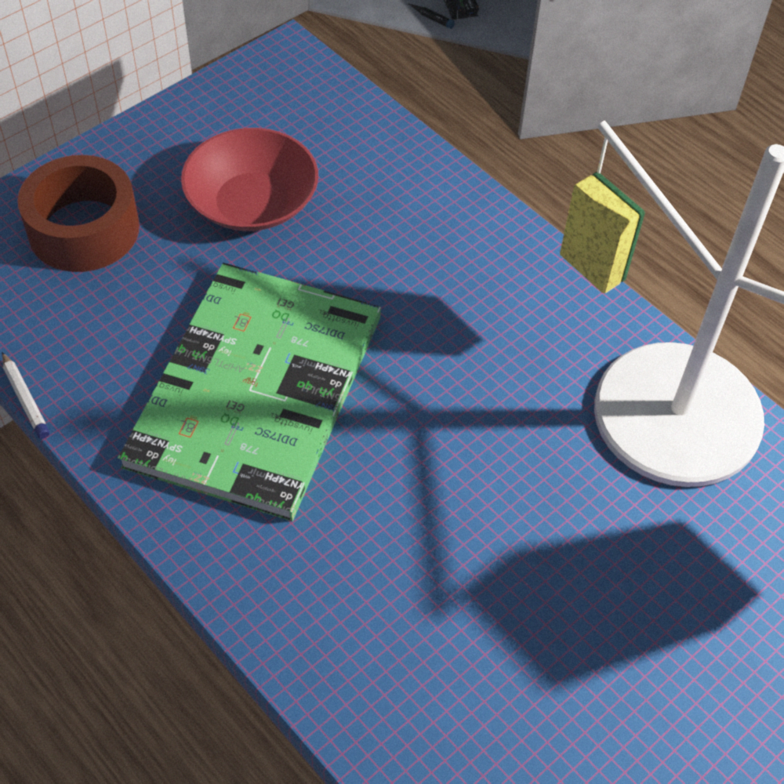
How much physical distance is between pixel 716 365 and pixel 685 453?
101 mm

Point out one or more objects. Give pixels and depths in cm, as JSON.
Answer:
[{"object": "sponge", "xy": [600, 232], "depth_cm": 102.3}, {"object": "bowl", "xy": [250, 178], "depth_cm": 126.3}]

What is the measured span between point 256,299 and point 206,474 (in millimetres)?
189

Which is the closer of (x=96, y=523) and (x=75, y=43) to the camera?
(x=75, y=43)

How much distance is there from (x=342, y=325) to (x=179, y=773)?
77.1 centimetres

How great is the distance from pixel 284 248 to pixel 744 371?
1.050 metres

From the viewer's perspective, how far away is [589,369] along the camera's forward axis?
1.146 meters

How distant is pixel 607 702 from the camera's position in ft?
3.179

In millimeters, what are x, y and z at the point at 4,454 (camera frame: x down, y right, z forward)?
(93, -578, 1901)

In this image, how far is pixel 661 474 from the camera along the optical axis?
3.513 feet

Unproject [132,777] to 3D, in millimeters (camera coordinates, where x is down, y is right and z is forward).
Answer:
(493, -332, 1632)

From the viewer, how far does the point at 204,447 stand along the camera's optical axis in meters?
1.069

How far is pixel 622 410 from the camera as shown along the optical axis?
3.625 feet

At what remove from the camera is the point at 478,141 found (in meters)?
2.302

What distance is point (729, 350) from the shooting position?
204.9cm

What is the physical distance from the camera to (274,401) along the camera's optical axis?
3.601ft

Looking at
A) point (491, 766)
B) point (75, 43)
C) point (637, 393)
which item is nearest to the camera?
point (491, 766)

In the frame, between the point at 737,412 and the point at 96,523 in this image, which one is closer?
the point at 737,412
